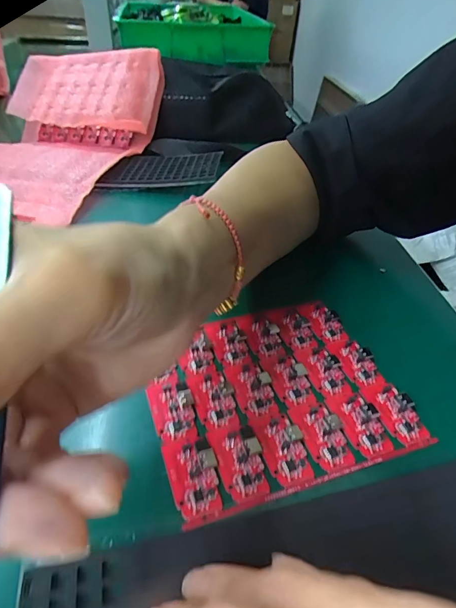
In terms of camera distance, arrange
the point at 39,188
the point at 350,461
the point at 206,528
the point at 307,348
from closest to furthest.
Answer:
the point at 206,528 → the point at 350,461 → the point at 307,348 → the point at 39,188

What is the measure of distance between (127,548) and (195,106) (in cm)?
49.5

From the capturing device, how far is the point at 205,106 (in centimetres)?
49.9

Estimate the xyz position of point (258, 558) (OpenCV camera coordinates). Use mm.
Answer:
(12, 98, 146)

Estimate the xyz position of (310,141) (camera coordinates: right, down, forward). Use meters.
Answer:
(0.059, -0.117, 0.285)

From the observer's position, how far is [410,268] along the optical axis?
311 millimetres

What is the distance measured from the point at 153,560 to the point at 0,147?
0.446 meters

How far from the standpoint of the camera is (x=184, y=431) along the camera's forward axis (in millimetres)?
187

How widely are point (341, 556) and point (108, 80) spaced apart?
518mm

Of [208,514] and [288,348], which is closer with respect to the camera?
[208,514]

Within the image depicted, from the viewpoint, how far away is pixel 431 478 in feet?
0.574

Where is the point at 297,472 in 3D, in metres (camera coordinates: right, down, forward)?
(0.032, 0.077, 0.175)

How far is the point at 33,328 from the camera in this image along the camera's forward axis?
86 millimetres

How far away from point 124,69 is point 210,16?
0.896 metres

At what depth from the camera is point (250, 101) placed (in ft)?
1.704

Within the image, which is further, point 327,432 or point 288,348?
point 288,348

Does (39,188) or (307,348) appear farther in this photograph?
(39,188)

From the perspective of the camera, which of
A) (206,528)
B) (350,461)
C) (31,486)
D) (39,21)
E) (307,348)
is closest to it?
(31,486)

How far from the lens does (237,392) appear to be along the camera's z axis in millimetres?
208

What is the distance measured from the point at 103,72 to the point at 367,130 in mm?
352

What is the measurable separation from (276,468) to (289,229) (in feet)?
0.563

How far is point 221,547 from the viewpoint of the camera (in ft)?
0.490

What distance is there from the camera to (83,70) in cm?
48.2
